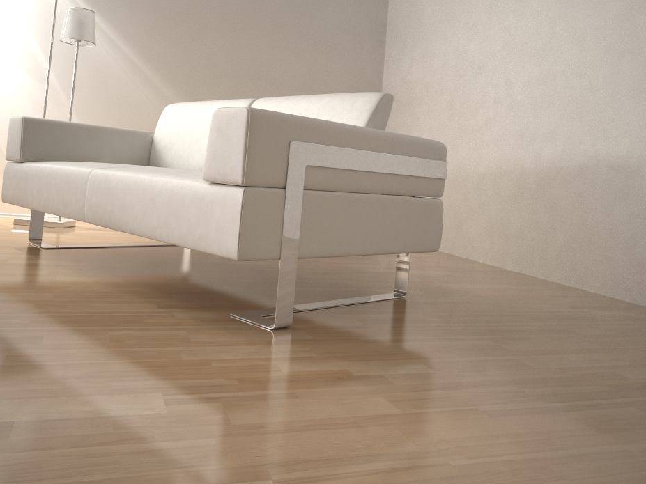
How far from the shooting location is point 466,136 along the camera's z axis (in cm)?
372

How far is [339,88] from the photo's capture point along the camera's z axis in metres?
4.77

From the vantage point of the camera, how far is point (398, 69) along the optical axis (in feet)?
15.2

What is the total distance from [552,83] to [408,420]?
240cm

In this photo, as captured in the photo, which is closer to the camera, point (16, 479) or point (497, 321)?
point (16, 479)

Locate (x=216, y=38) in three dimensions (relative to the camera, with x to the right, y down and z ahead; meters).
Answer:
(-0.80, -1.51, 4.40)

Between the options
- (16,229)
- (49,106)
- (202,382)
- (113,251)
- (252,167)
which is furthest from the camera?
(49,106)

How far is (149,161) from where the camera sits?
3044mm

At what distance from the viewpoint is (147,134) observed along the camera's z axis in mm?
3047

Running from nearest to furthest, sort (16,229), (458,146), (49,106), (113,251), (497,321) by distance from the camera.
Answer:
1. (497,321)
2. (113,251)
3. (16,229)
4. (458,146)
5. (49,106)

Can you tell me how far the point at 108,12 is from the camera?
13.5 ft

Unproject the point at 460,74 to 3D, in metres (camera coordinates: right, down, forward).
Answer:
(0.88, -1.07, 3.80)

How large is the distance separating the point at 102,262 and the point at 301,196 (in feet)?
4.01

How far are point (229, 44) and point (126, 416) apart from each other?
383cm

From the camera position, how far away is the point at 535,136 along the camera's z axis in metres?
3.12

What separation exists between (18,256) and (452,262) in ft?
7.14

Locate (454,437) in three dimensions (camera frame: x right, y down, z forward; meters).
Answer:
(0.22, 0.32, 1.07)

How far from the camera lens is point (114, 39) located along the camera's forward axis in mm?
4162

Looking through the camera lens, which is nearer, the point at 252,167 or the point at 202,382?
the point at 202,382

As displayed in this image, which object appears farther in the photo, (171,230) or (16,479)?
(171,230)

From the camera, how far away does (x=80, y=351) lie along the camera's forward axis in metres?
1.37

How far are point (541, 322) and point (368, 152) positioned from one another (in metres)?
0.81

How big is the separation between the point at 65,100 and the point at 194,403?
3.59 m
